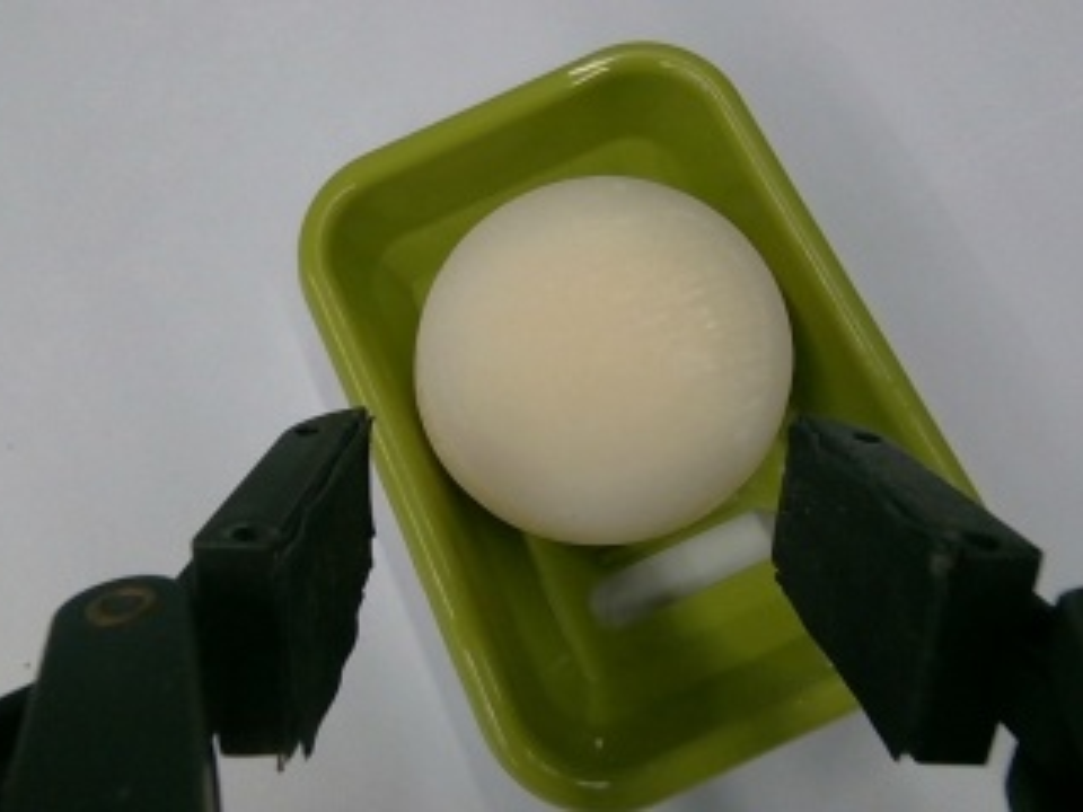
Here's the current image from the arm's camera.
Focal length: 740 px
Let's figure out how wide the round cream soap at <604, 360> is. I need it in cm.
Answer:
6.6 cm
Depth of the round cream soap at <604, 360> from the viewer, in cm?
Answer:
12.2 cm
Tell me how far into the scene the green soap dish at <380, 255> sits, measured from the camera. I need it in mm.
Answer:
158 mm
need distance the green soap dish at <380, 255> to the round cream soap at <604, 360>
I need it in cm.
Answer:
6.1 cm
